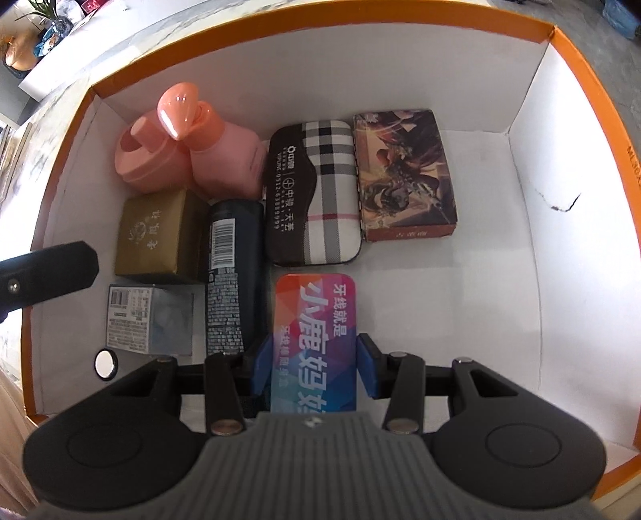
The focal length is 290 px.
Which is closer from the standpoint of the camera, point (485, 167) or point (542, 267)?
point (542, 267)

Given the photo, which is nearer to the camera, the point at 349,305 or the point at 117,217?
the point at 349,305

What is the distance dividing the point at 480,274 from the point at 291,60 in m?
0.174

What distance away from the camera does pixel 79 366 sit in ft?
0.449

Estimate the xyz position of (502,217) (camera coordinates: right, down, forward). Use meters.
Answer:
(0.128, -0.035, 0.175)

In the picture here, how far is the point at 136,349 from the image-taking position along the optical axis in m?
0.156

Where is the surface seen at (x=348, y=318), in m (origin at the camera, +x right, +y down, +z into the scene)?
(0.016, 0.023, 0.140)

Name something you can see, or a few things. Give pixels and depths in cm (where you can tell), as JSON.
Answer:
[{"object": "orange box", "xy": [580, 67]}, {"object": "bright box", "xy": [315, 320], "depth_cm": 14.0}]

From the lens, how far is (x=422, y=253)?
18.2 cm

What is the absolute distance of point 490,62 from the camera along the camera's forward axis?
12.3cm

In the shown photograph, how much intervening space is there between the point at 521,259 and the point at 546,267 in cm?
1.9

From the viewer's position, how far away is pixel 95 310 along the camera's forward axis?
0.157 meters

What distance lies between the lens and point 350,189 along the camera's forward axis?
0.589ft

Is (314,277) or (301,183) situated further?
(301,183)

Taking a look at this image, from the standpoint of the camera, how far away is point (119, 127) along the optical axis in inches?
6.52

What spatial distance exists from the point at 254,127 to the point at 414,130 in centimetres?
11.3

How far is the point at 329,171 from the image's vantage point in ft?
0.602

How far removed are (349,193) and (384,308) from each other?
0.073 metres
